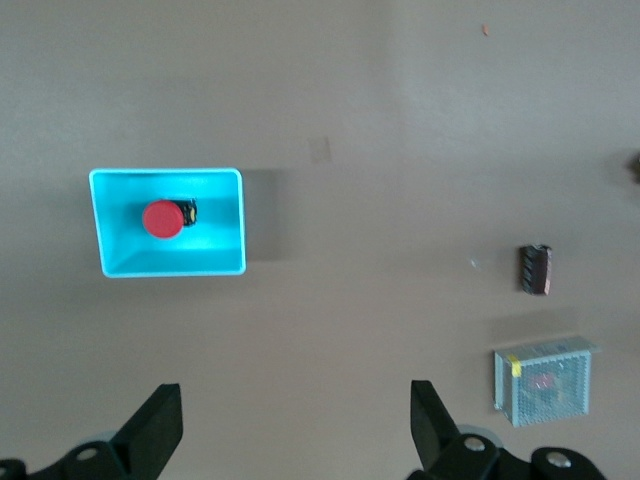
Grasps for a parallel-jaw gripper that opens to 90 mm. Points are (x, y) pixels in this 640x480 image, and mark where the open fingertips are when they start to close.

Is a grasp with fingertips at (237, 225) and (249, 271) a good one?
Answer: No

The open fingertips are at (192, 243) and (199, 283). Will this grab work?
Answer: Yes

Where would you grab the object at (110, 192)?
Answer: [[175, 241], [192, 286]]

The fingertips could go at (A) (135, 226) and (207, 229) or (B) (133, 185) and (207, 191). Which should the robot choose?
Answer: A

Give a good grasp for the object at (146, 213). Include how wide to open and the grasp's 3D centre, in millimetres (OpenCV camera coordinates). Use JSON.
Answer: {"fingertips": [[154, 189], [187, 239]], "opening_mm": 60, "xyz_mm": [-158, -31, 402]}

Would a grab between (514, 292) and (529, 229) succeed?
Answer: No

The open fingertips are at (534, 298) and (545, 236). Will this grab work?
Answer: Yes

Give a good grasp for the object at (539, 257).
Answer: [[524, 298], [537, 236]]

